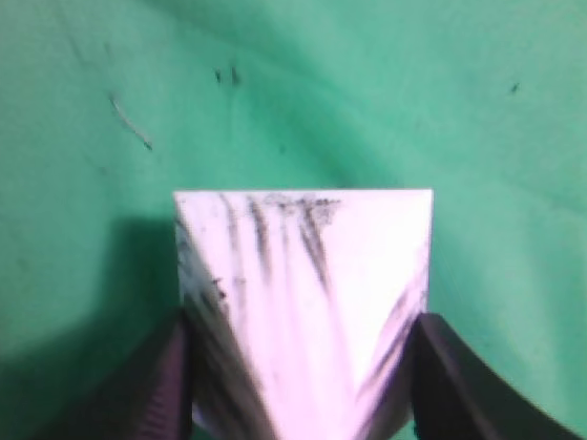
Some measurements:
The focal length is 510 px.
Hey, which is nearer the camera, the spot at (453, 424) or the spot at (407, 341)? Answer in a sentence.
Answer:
Weighing the spot at (453, 424) against the spot at (407, 341) for camera distance, the nearer is the spot at (453, 424).
What's the distance from my viewpoint to the spot at (397, 383), in inches? Answer in a sentence.
Answer:
The camera is separated from the spot at (397, 383) by 4.3 in.
How big is the depth gap between the spot at (279, 361) and the spot at (111, 402), in inches? Answer in a sentence.
Answer:
The depth of the spot at (279, 361) exceeds that of the spot at (111, 402) by 0.8 in.
In terms of depth, which comes first from the camera: the spot at (105, 410) or the spot at (208, 397)? Answer in a sentence.
Answer:
Comparing how far the spot at (105, 410) and the spot at (208, 397) are from the camera, the nearer is the spot at (105, 410).
